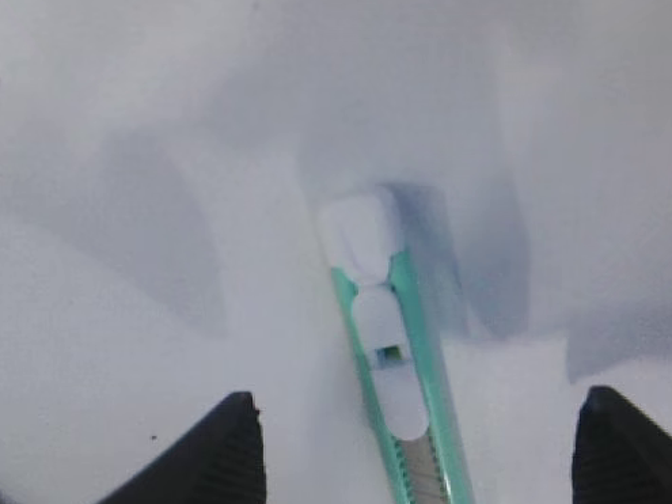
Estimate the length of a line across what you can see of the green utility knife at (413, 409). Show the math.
Physical size ≈ 1.6 cm
Edge pixels: (371, 421), (447, 401)
Apparent size = √((447 − 371)² + (421 − 401)²) = 79 px
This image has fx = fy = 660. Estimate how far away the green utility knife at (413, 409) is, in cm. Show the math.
Distance = focal length × physical size ÷ apparent size = 660 × 1.6 ÷ 79 = 13.4 cm
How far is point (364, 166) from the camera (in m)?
0.129
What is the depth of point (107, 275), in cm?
13.7
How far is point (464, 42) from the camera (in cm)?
12.2
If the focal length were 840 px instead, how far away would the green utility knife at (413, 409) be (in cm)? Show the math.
Distance = focal length × physical size ÷ apparent size = 840 × 1.6 ÷ 79 = 17.0 cm
